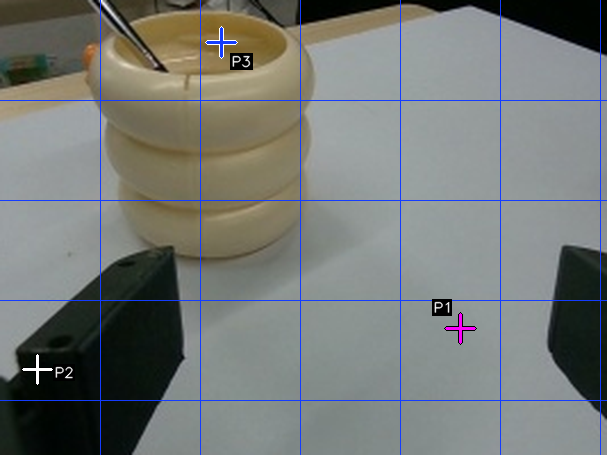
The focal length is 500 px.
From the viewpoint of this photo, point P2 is 6.6cm away.
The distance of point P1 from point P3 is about 19.7cm.
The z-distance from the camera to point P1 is 23.2cm.
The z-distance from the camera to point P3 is 27.5cm.
